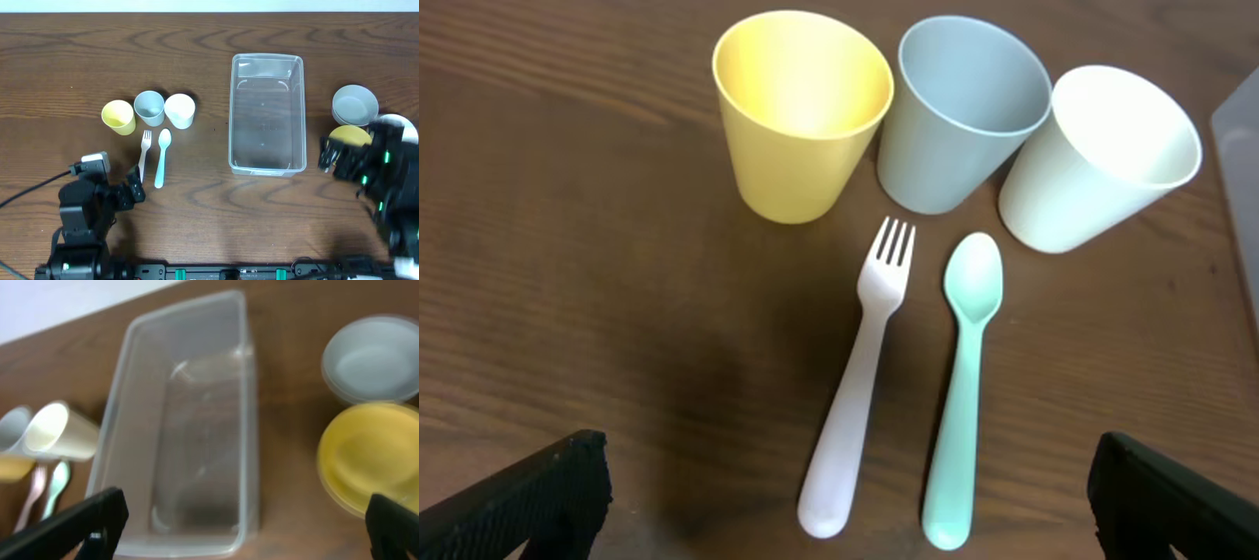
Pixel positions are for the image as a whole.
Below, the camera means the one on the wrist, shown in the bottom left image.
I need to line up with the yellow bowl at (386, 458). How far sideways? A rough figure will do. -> 16 centimeters to the right to line up with the yellow bowl at (386, 458).
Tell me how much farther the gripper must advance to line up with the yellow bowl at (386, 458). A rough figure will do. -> The yellow bowl at (386, 458) is 17 centimeters ahead.
